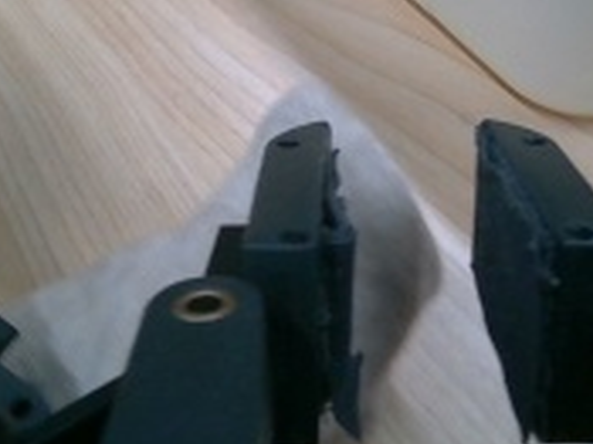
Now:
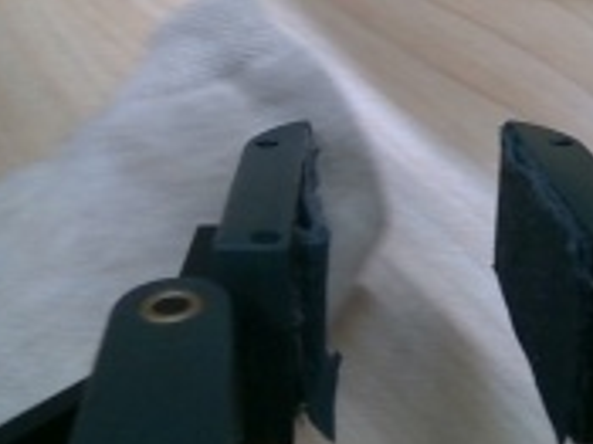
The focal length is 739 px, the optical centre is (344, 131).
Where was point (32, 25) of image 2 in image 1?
[137, 134]
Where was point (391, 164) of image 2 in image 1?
[447, 276]
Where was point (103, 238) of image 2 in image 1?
hidden
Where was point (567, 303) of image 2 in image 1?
on the gripper
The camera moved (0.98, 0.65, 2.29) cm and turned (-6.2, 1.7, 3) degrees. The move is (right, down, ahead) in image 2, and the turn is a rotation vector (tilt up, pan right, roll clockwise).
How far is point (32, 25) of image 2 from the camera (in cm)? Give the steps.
Same point in image 1: (137, 134)
Lens distortion: small
Corrected for the turn = (137, 134) rotated by (6.2, -1.7, -3) degrees = (110, 65)
Parallax in x = 110 − 32 = 78 px
Pixels from centre = 110 − 344 = -234 px
Depth = (focal length × move right − pixels from centre × move ahead) / parallax = (739 × 0.98 − (-234) × 2.29) / 78 = (724.22 − (-535.86)) / 78 = 1260.08 / 78 = 16.2 cm
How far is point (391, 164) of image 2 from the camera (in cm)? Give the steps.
Same point in image 1: (447, 276)
Lens distortion: small
Corrected for the turn = (447, 276) rotated by (6.2, -1.7, -3) degrees = (429, 189)
Parallax in x = 429 − 391 = 38 px
Pixels from centre = 429 − 344 = 85 px
Depth = (focal length × move right − pixels from centre × move ahead) / parallax = (739 × 0.98 − 85 × 2.29) / 38 = (724.22 − 194.65) / 38 = 529.57 / 38 = 13.9 cm
